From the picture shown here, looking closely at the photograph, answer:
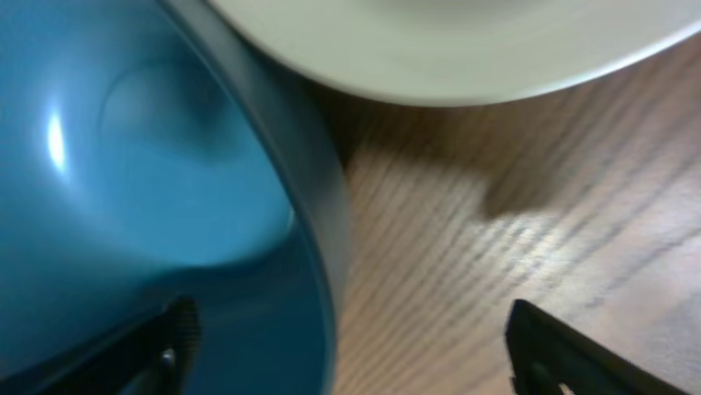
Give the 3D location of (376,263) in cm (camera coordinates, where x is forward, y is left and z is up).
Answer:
(13.7, -1.1, -2.6)

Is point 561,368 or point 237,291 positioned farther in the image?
point 237,291

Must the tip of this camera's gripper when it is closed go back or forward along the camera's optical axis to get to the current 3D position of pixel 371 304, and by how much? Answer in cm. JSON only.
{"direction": "forward", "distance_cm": 5.2}

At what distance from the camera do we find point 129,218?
0.520ft

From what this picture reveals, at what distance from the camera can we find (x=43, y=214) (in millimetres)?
146

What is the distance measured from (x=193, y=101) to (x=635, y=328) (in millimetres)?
170

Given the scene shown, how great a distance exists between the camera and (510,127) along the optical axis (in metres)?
0.103

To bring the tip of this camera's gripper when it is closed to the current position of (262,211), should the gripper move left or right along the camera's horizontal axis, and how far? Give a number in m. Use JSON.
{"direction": "left", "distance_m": 0.033}

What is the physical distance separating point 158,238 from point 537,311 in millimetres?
152

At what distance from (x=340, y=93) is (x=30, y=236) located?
0.141m

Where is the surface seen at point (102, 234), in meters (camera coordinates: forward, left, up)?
(0.159, 0.110, -0.017)

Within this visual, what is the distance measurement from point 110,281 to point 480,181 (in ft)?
0.535

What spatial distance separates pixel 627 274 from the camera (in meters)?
0.111

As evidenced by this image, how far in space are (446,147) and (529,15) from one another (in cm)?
4.0

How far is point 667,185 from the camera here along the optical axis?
9.8 cm

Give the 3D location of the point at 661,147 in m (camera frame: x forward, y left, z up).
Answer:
(0.094, -0.084, 0.013)

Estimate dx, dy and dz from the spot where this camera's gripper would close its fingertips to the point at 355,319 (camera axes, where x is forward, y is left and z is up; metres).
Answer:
(0.058, -0.004, -0.018)

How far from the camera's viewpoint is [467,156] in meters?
0.110

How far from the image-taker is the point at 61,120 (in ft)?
0.454

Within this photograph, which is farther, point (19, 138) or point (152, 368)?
point (19, 138)

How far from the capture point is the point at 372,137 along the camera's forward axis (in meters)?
0.117

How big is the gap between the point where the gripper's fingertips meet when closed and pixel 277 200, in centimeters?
5.8

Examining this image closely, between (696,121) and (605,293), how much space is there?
0.188 feet

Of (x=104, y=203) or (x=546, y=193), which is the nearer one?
(x=546, y=193)

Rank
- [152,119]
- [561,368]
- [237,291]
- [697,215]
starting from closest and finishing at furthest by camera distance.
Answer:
1. [561,368]
2. [697,215]
3. [152,119]
4. [237,291]

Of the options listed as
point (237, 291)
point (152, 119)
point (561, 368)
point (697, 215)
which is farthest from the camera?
point (237, 291)

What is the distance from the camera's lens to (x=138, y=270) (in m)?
0.164
